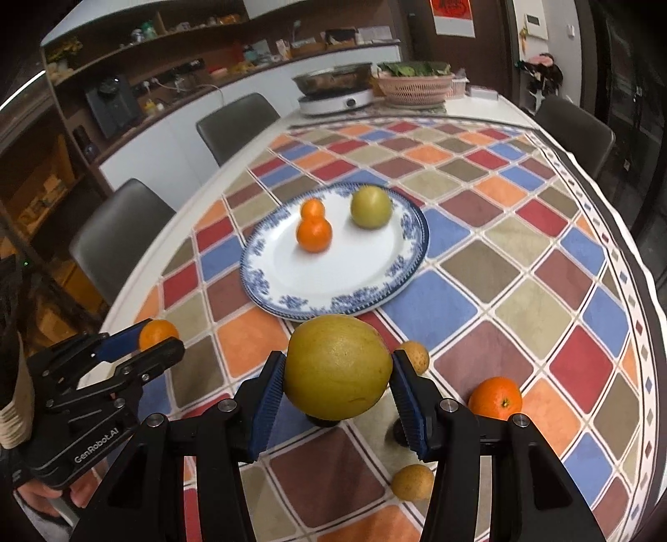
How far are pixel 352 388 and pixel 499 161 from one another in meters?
0.457

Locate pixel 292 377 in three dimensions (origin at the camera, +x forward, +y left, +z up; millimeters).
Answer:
(101, 19, -37)

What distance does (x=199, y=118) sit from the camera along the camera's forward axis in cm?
91.0

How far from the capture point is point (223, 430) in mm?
63

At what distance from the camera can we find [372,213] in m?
0.272

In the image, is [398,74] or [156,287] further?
[398,74]

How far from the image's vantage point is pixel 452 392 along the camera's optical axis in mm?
171

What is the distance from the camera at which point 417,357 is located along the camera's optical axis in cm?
17.3

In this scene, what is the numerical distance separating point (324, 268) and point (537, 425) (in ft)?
0.832

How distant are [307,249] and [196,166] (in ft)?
3.552

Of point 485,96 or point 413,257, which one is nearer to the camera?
point 413,257

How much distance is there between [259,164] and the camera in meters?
0.515

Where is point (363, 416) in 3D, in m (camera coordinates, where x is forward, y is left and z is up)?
(0.176, -0.020, -0.097)

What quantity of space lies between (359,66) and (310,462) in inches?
33.93

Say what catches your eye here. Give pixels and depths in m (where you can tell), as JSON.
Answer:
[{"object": "large yellow-green fruit", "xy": [338, 367], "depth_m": 0.098}, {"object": "small tan fruit", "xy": [415, 354]}]

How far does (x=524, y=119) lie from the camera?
48.6 centimetres

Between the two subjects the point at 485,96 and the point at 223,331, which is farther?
the point at 485,96

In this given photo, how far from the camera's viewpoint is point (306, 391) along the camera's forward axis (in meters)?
0.097
